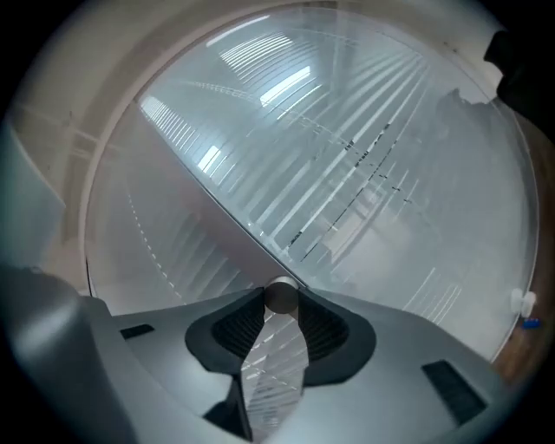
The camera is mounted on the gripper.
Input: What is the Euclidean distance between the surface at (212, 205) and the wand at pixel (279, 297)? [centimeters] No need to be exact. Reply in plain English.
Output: The wand at pixel (279, 297) lies at a distance from the surface at (212, 205) of about 11 cm.
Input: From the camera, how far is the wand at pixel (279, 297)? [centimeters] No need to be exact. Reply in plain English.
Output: The z-distance from the camera to the wand at pixel (279, 297) is 10 cm.
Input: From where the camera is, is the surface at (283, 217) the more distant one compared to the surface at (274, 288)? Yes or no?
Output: yes
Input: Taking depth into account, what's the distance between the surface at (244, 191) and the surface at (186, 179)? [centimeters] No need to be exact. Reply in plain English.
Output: The vector from the surface at (244, 191) to the surface at (186, 179) has a length of 7 cm.
